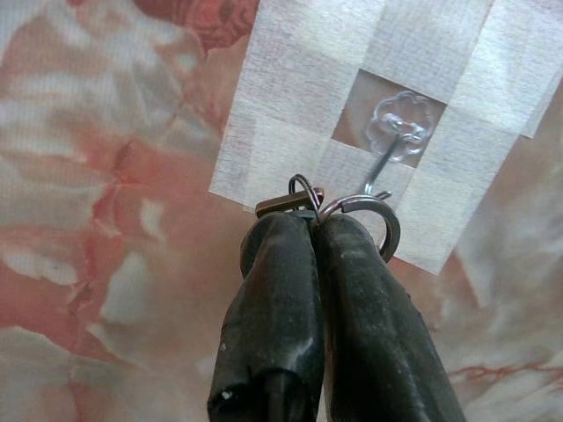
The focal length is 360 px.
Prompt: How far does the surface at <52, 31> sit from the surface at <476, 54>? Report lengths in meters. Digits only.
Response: 0.137

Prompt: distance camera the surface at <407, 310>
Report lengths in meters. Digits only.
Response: 0.061

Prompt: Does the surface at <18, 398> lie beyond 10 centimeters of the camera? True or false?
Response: True.

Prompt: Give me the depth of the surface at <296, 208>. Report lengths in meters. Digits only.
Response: 0.126

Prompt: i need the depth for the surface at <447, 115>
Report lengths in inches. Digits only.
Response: 5.0

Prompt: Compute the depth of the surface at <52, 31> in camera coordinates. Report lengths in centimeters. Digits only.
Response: 10.8

